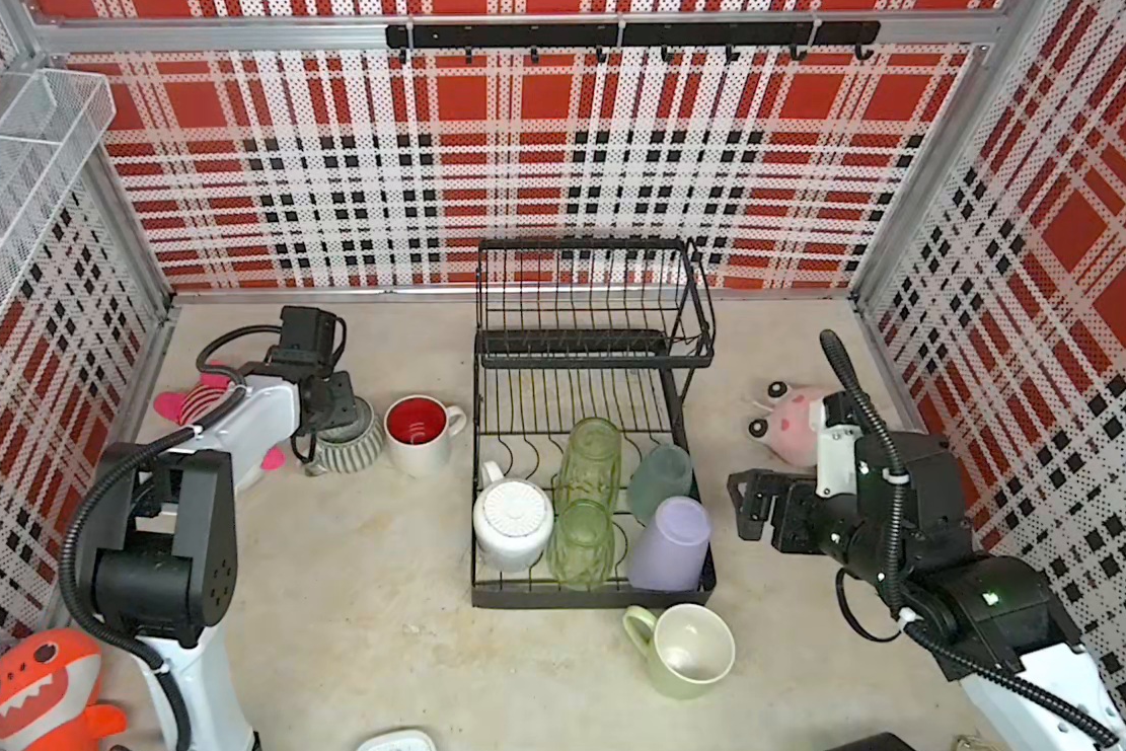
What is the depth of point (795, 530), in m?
0.652
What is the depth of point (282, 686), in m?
0.852
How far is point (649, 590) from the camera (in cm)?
84.5
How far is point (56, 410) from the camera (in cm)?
98.5
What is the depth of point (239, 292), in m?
1.283
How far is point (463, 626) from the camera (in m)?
0.890
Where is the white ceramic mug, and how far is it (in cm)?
(514, 519), 85.3 cm
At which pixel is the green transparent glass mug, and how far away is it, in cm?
(580, 545), 84.8 cm
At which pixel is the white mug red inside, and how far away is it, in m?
(419, 430), 1.034 m
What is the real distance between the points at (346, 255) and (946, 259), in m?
0.915
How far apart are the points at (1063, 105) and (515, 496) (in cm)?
77.2
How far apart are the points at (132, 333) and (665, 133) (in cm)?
89.0
